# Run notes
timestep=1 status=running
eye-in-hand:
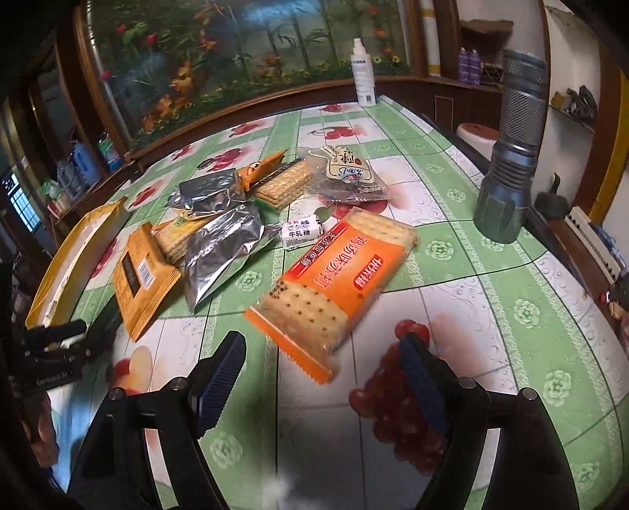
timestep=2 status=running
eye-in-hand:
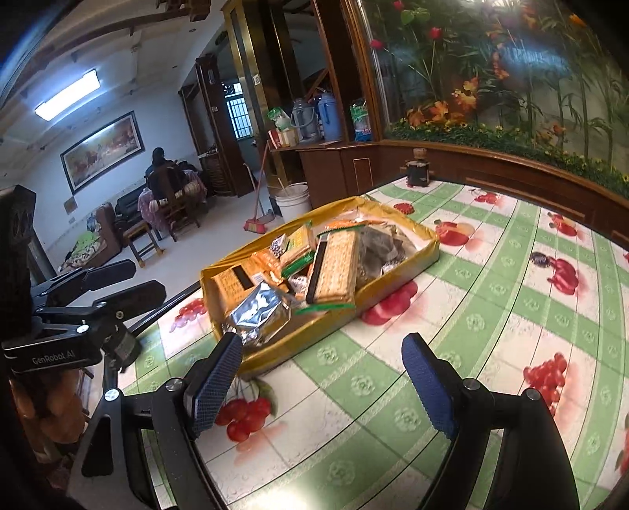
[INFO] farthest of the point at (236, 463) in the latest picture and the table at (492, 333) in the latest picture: The table at (492, 333) in the latest picture
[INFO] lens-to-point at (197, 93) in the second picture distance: 308.9 cm
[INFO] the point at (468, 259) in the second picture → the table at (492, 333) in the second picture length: 13.0 cm
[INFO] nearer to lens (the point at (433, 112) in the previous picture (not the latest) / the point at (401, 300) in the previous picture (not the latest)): The point at (401, 300) in the previous picture (not the latest)
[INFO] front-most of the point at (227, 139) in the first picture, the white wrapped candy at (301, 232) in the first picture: The white wrapped candy at (301, 232) in the first picture
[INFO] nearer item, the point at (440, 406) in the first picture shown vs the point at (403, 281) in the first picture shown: The point at (440, 406) in the first picture shown
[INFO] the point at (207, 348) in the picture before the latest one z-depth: 15.0 cm
